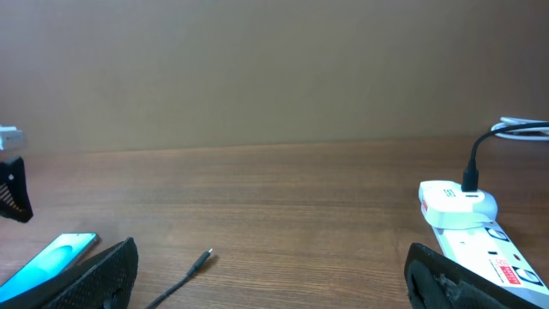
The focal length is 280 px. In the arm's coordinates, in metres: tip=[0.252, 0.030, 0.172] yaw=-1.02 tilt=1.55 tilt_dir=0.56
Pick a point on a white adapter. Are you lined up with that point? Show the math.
White adapter: at (456, 209)
Going straight down, the gripper lands: below the image
Error right in the image ≈ 0.181 m
Error up in the image ≈ 0.172 m
Image right, in the arm's axes = (cos(yaw), sin(yaw)) = (cos(-1.02), sin(-1.02)) = (0.523, -0.852)
Image up, in the arm's axes = (-sin(yaw), cos(yaw)) = (0.852, 0.523)
Move = error right × image right + error up × image up = 0.181 × (0.523, -0.852) + 0.172 × (0.852, 0.523) = (0.241, -0.064) m
New position = tip + move = (0.252, 0.030) + (0.241, -0.064) = (0.493, -0.034) m
Length of the move = √(0.241² + (-0.064)²) = 0.249 m
Lined up (within 0.02 m)? 0.249 ≥ 0.02, so no
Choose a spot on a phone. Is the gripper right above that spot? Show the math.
Phone: at (69, 245)
Going straight down, the gripper lands: below the image
Error right in the image ≈ -0.314 m
Error up in the image ≈ 0.224 m
Image right, in the arm's axes = (cos(yaw), sin(yaw)) = (cos(-1.02), sin(-1.02)) = (0.523, -0.852)
Image up, in the arm's axes = (-sin(yaw), cos(yaw)) = (0.852, 0.523)
Move = error right × image right + error up × image up = -0.314 × (0.523, -0.852) + 0.224 × (0.852, 0.523) = (0.027, 0.385) m
New position = tip + move = (0.252, 0.030) + (0.027, 0.385) = (0.279, 0.415) m
Length of the move = √(0.027² + 0.385²) = 0.386 m
Lined up (within 0.02 m)? 0.386 ≥ 0.02, so no
